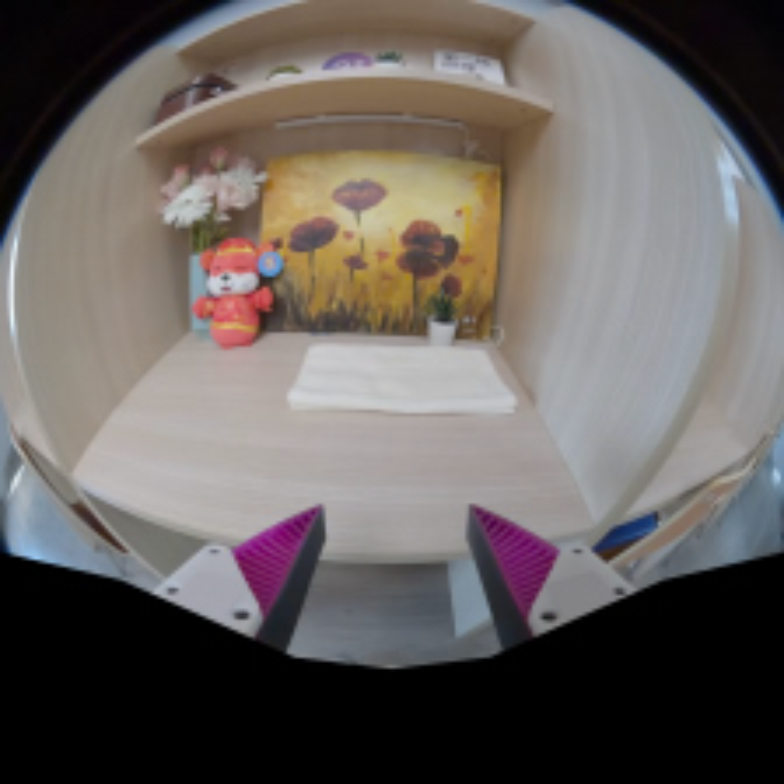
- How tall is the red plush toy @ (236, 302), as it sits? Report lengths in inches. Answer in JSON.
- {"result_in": 7.8}
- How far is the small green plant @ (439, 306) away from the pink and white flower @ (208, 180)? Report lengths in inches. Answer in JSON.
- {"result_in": 21.5}
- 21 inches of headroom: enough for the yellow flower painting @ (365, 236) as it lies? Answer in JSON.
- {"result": true}
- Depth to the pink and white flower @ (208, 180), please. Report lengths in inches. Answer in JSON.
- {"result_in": 16.0}
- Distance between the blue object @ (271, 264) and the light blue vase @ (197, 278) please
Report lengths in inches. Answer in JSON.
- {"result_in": 6.6}
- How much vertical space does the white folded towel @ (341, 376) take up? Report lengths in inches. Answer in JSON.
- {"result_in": 0.9}
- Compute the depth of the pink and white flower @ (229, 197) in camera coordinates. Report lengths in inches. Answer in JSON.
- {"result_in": 17.2}
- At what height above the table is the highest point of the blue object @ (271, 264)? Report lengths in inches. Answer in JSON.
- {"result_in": 6.8}
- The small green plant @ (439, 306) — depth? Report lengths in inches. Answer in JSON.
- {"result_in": 22.5}
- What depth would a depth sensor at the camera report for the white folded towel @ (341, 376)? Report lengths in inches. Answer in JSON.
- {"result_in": 18.5}
